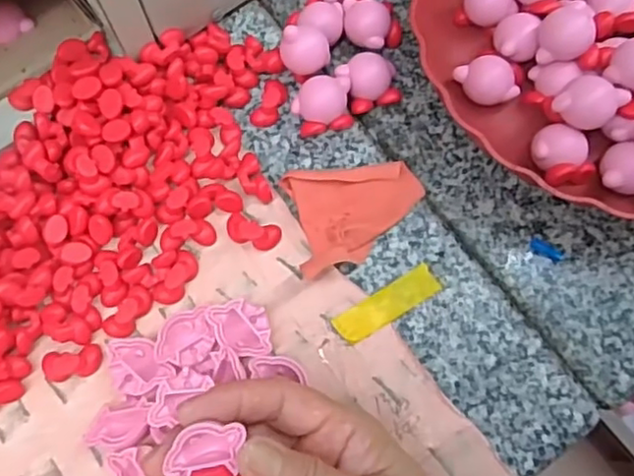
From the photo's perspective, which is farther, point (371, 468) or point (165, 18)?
point (165, 18)

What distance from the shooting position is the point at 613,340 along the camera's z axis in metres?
0.370

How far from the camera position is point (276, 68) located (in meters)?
0.385

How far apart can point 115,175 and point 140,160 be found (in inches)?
0.66

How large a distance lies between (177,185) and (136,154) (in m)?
0.030

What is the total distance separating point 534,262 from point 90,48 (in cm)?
29.0

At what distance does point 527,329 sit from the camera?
0.363m

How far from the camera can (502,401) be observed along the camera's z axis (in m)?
0.353

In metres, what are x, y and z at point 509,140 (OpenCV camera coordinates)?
(0.114, -0.060, 0.392)

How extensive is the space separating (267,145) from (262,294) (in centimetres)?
9.4

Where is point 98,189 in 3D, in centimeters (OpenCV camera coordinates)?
(-12.3, -2.8, 35.0)

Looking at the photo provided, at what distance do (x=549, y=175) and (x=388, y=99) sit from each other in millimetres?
101

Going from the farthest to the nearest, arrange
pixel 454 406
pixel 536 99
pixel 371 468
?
pixel 536 99 → pixel 454 406 → pixel 371 468

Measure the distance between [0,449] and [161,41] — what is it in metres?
0.245

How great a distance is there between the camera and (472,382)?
0.355m

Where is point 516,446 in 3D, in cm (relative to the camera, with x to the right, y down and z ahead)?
(9.9, 10.3, 34.8)

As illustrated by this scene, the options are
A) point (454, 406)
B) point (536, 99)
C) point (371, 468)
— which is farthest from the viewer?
point (536, 99)

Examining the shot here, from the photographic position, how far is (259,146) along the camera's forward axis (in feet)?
1.278

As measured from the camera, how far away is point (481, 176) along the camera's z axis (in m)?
0.392

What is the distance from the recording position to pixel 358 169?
37.6cm

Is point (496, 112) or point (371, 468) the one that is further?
point (496, 112)

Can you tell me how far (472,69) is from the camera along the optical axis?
1.266 ft
